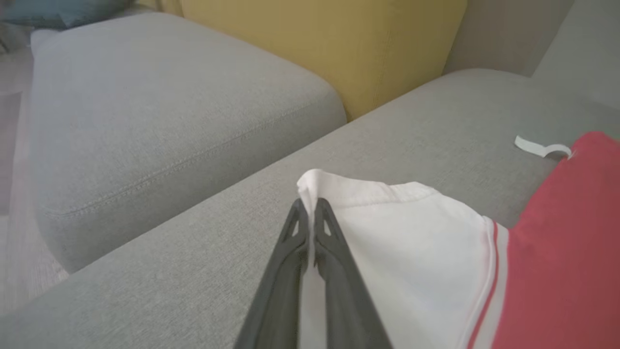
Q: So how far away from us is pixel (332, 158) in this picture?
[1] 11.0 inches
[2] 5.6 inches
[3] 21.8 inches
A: 1
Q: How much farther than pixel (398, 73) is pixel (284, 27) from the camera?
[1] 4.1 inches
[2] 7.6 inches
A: 1
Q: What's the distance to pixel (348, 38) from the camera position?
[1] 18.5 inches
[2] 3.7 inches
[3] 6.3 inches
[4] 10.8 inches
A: 1
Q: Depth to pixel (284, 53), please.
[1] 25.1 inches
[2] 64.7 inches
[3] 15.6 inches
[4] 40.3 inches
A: 1
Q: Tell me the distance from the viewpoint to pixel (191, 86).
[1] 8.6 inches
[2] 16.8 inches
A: 2
